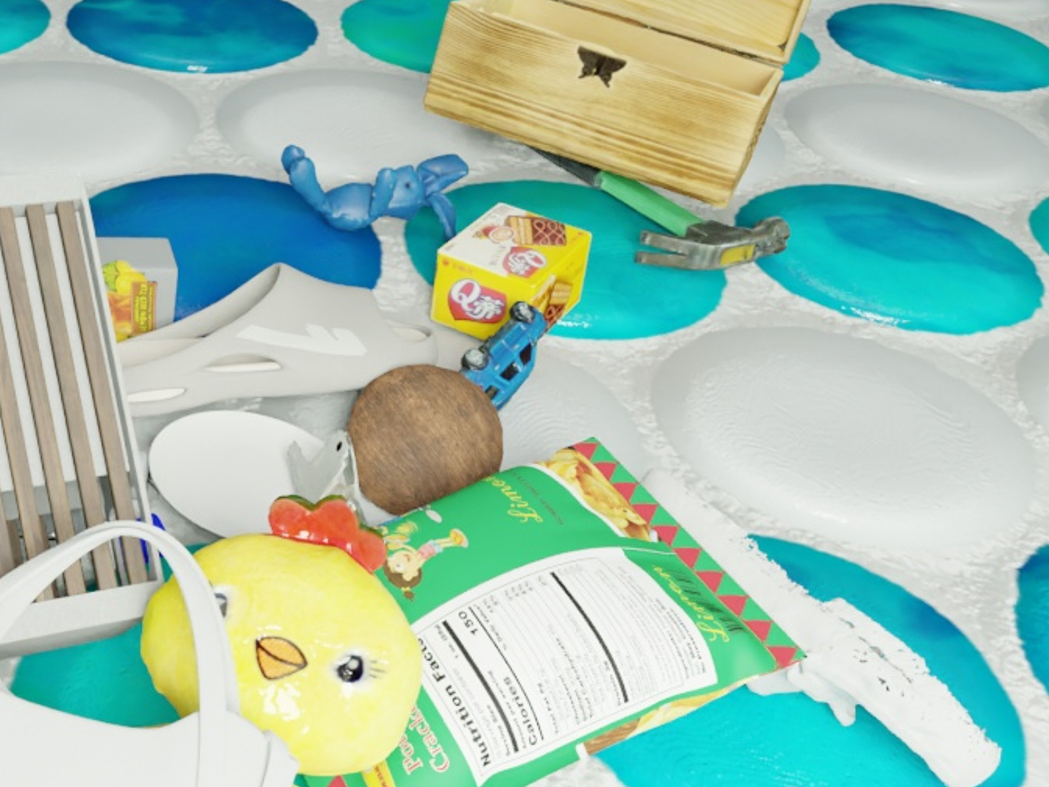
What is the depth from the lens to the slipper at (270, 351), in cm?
96.9
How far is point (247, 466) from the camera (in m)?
0.890
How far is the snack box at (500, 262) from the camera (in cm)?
109.2
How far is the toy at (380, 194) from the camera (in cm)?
118.0
